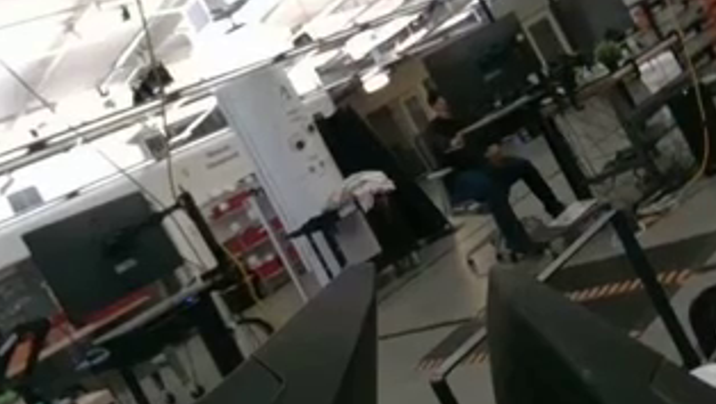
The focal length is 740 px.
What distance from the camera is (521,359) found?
0.086 m

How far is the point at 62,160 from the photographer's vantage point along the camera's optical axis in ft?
15.517

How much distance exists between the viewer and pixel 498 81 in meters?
3.864

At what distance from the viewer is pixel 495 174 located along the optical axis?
3.876 metres

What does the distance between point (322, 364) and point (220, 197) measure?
4922 mm

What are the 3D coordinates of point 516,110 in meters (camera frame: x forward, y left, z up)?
(3.848, -0.832, 0.481)

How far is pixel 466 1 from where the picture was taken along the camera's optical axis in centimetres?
495.7

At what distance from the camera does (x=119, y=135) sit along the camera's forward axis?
4794 mm

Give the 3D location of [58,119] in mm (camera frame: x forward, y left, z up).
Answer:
(4748, 1930, 532)

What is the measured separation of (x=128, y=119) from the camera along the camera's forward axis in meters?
4.777

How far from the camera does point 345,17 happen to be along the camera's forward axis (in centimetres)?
488.8

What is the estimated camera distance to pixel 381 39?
4.997 m

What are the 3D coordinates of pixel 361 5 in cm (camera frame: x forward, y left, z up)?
(487.1, -2.4, 131.0)

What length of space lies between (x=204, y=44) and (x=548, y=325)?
4811 millimetres
